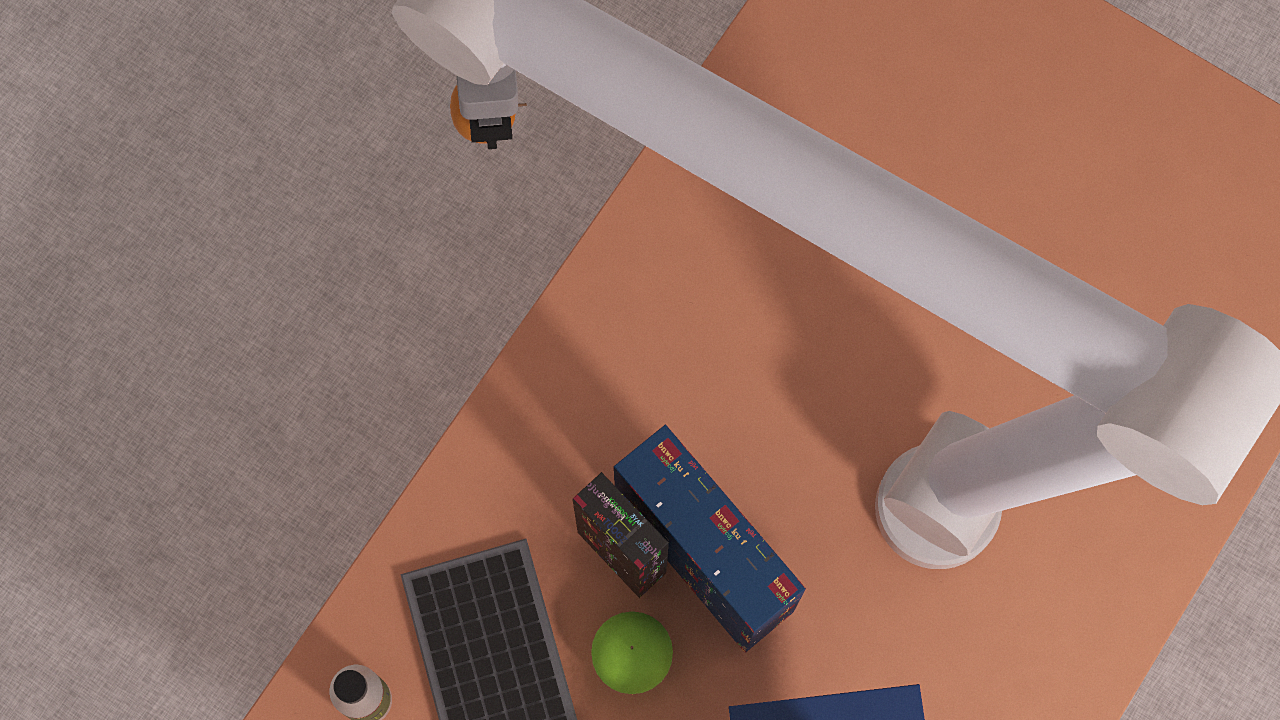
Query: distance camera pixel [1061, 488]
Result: About 171cm from the camera.
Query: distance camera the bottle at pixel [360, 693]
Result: About 198cm from the camera.
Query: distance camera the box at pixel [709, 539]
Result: About 199cm from the camera.
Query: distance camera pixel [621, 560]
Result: About 202cm from the camera.
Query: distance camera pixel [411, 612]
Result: About 212cm from the camera.
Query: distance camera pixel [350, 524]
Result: About 278cm from the camera.
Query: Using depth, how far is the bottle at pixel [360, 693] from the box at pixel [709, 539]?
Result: I'd say 35cm.
